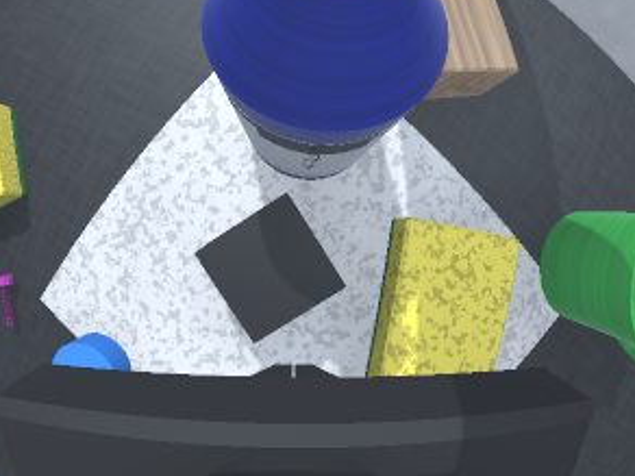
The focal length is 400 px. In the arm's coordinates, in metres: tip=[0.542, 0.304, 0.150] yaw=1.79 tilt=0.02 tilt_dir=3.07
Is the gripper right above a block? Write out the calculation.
Block: at (270, 268)
Going straight down, the gripper lands at: (293, 326)
Gap right in the image ≈ -0.010 m
Gap up in the image ≈ 0.037 m
Image right, in the arm's axes = (cos(yaw), sin(yaw)) = (cos(1.79), sin(1.79)) = (-0.217, 0.976)
Image up, in the arm's axes = (-sin(yaw), cos(yaw)) = (-0.976, -0.217)
Move = gap right * image right + gap up * image up = -0.010 * (-0.217, 0.976) + 0.037 * (-0.976, -0.217) = (-0.034, -0.018) m
Target = tip + move = (0.542, 0.304) + (-0.034, -0.018) = (0.508, 0.286) m
Distance to move = sqrt((-0.034)^2 + (-0.018)^2) = 0.038 m
Lined up (within 0.02 m)? 0.038 >= 0.02, so no
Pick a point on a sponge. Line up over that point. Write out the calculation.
Sponge: at (442, 298)
Going straight down, the gripper lands at: (293, 326)
Gap right in the image ≈ 0.072 m
Gap up in the image ≈ 0.022 m
Image right, in the arm's axes = (cos(yaw), sin(yaw)) = (cos(1.79), sin(1.79)) = (-0.217, 0.976)
Image up, in the arm's axes = (-sin(yaw), cos(yaw)) = (-0.976, -0.217)
Move = gap right * image right + gap up * image up = 0.072 * (-0.217, 0.976) + 0.022 * (-0.976, -0.217) = (-0.037, 0.065) m
Target = tip + move = (0.542, 0.304) + (-0.037, 0.065) = (0.505, 0.369) m
Distance to move = sqrt((-0.037)^2 + 0.065^2) = 0.075 m
Lined up before moving (within 0.02 m)? 0.075 >= 0.02, so no
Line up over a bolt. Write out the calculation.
Bolt: at (7, 298)
Going straight down, the gripper lands at: (293, 326)
Gap right in the image ≈ -0.183 m
Gap up in the image ≈ 0.014 m
Image right, in the arm's axes = (cos(yaw), sin(yaw)) = (cos(1.79), sin(1.79)) = (-0.217, 0.976)
Image up, in the arm's axes = (-sin(yaw), cos(yaw)) = (-0.976, -0.217)
Move = gap right * image right + gap up * image up = -0.183 * (-0.217, 0.976) + 0.014 * (-0.976, -0.217) = (0.026, -0.182) m
Target = tip + move = (0.542, 0.304) + (0.026, -0.182) = (0.568, 0.122) m
Distance to move = sqrt(0.026^2 + (-0.182)^2) = 0.184 m
Lined up before moving (within 0.02 m)? 0.184 >= 0.02, so no
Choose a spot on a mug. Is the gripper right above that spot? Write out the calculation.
Mug: at (605, 272)
Going straight down, the gripper lands at: (293, 326)
Gap right in the image ≈ 0.152 m
Gap up in the image ≈ 0.040 m
Image right, in the arm's axes = (cos(yaw), sin(yaw)) = (cos(1.79), sin(1.79)) = (-0.217, 0.976)
Image up, in the arm's axes = (-sin(yaw), cos(yaw)) = (-0.976, -0.217)
Move = gap right * image right + gap up * image up = 0.152 * (-0.217, 0.976) + 0.040 * (-0.976, -0.217) = (-0.072, 0.140) m
Target = tip + move = (0.542, 0.304) + (-0.072, 0.140) = (0.470, 0.444) m
Distance to move = sqrt((-0.072)^2 + 0.140^2) = 0.157 m
Lined up (within 0.02 m)? 0.157 >= 0.02, so no
